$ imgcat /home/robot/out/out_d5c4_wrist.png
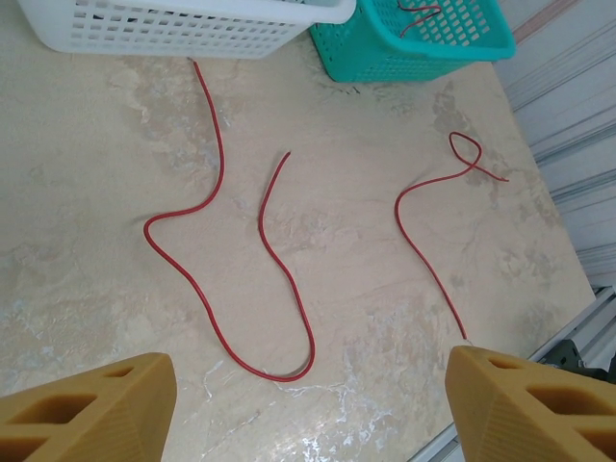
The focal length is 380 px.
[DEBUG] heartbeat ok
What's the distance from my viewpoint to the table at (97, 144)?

27.5 centimeters

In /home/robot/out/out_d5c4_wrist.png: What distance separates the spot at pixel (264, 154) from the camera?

35.0 centimeters

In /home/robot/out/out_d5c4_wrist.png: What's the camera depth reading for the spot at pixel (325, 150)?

39.2 centimeters

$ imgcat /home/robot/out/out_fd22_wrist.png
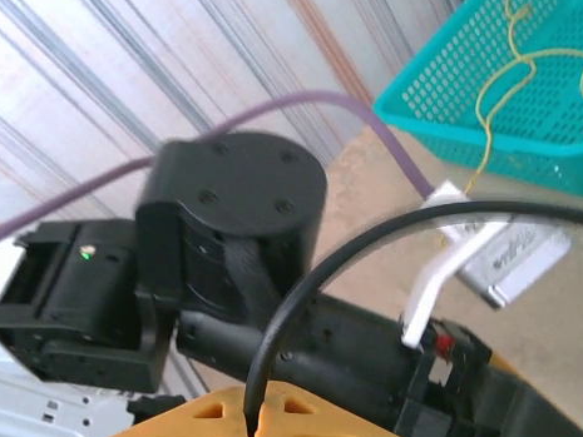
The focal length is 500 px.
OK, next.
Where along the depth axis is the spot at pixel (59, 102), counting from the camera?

59.3 centimeters

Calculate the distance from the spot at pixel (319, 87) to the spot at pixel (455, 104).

22.5 centimeters

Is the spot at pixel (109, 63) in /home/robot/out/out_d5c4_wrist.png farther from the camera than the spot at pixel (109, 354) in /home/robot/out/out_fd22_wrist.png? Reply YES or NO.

YES

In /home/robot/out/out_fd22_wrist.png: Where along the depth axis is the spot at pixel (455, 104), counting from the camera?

63.1 centimeters

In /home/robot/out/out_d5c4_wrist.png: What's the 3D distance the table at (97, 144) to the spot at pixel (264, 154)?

13.8 centimeters

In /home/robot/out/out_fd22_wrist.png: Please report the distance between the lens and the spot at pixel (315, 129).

79.8 centimeters

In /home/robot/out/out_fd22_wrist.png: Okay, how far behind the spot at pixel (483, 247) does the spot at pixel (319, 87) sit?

56.6 centimeters

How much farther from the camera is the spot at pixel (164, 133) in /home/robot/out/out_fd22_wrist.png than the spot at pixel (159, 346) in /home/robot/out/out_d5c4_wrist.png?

41.7 centimeters

